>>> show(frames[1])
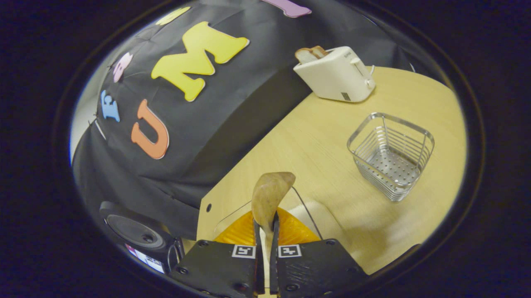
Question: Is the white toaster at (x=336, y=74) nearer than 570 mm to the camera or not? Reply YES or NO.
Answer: YES

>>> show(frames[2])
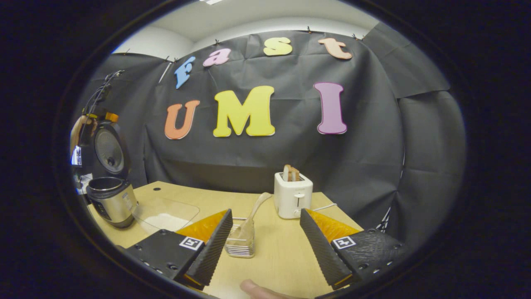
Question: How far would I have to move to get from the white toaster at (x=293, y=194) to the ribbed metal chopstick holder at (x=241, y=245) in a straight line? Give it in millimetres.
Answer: Roughly 258 mm

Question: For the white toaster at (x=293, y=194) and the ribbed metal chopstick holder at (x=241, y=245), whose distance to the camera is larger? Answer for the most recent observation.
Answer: The white toaster

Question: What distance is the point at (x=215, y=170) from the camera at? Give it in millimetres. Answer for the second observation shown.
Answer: Roughly 735 mm

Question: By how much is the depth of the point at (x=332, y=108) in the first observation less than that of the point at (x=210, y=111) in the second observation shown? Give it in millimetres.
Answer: 394 mm

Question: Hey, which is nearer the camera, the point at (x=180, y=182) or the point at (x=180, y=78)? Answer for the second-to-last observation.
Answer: The point at (x=180, y=78)

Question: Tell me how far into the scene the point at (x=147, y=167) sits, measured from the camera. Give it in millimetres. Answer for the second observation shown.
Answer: Roughly 853 mm

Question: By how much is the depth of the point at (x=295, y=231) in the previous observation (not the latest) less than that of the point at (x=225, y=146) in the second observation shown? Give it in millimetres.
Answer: 624 mm

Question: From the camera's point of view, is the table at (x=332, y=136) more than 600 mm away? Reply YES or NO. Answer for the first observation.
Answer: NO

